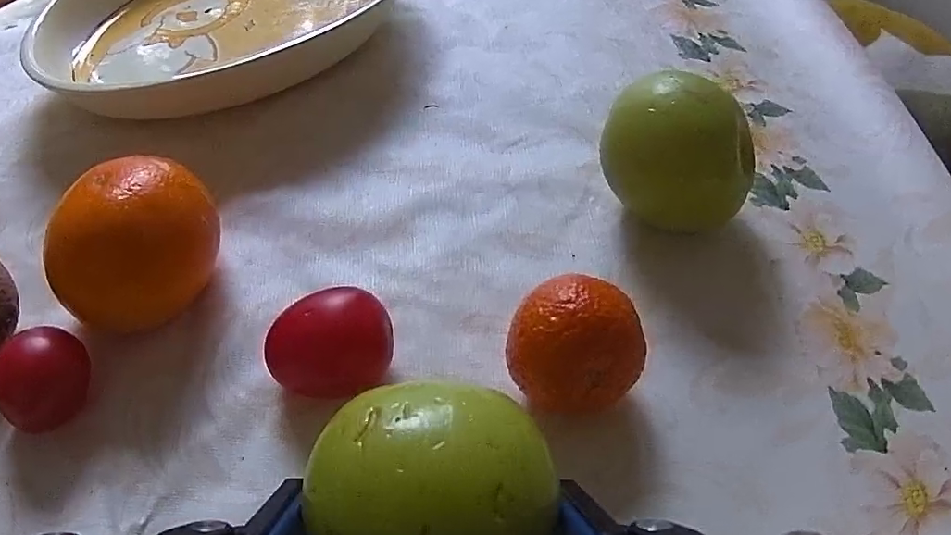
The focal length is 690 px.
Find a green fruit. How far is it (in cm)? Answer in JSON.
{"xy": [428, 490], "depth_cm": 11.0}
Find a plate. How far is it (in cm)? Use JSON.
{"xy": [228, 9], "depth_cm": 31.5}
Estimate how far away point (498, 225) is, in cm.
22.0
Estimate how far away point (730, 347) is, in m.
0.187
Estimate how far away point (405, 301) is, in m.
0.204
